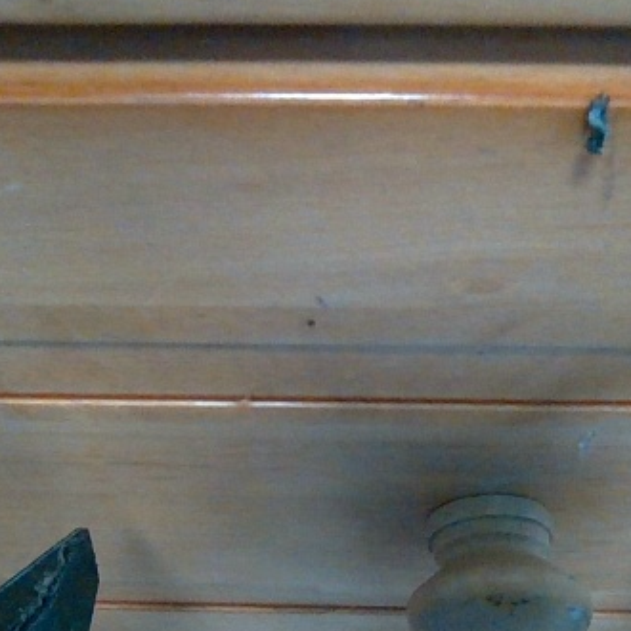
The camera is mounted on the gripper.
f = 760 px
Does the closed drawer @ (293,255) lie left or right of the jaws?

left

